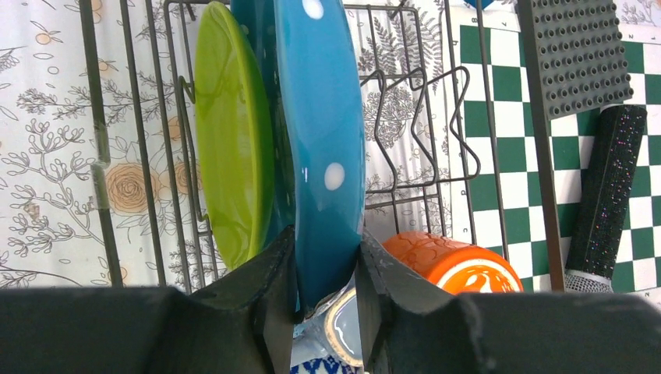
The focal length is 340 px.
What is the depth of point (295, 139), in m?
0.10
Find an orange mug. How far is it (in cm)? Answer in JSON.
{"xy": [457, 265], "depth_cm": 20.7}
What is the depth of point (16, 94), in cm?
23.4
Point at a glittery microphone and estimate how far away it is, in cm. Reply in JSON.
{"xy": [623, 118], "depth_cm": 35.1}
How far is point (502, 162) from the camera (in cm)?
34.4
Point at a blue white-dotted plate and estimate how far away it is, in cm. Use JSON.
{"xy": [319, 89], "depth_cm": 9.7}
